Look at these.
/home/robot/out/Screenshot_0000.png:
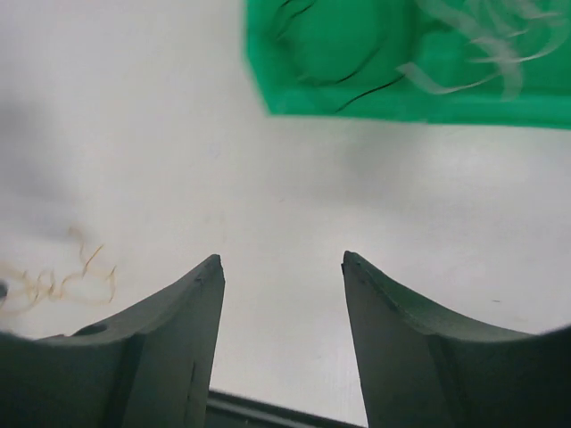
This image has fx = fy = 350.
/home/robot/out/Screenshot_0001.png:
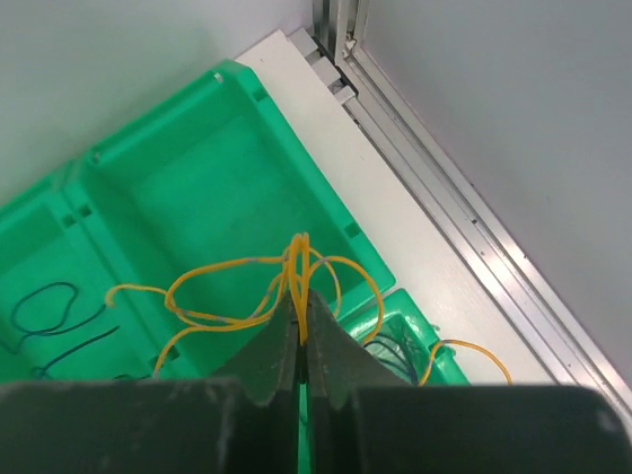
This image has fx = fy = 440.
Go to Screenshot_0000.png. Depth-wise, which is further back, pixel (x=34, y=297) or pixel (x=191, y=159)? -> Pixel (x=34, y=297).
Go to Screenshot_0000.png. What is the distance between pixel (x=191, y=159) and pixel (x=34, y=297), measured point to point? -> ~13.6 inches.
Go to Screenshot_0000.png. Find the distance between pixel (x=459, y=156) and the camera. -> ~11.1 inches.
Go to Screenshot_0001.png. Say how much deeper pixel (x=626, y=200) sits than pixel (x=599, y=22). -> ~1.7 inches.
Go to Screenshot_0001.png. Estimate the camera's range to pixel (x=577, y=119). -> ~8.3 inches.
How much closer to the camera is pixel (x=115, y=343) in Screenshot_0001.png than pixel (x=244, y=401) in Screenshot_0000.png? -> 5.8 inches.
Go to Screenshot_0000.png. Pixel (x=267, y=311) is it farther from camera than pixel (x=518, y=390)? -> Yes.
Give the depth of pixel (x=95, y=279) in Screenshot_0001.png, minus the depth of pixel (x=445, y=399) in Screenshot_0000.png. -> 6.3 inches.
